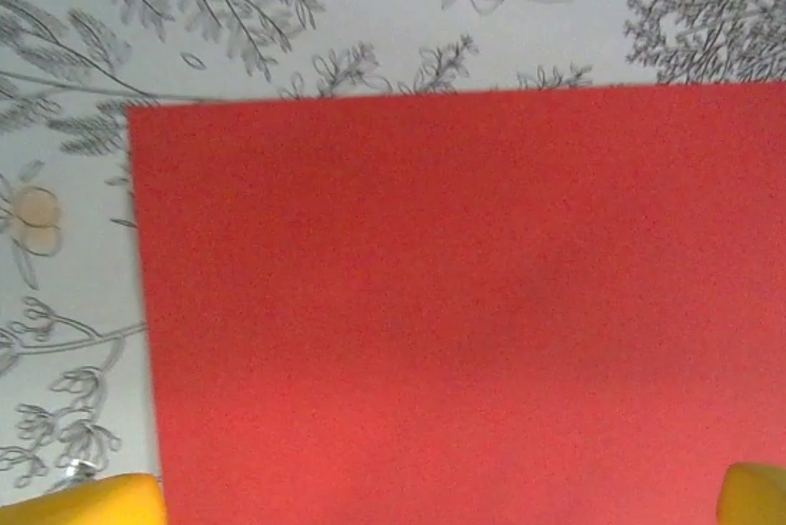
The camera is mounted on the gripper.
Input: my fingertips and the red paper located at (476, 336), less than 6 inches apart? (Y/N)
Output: Y
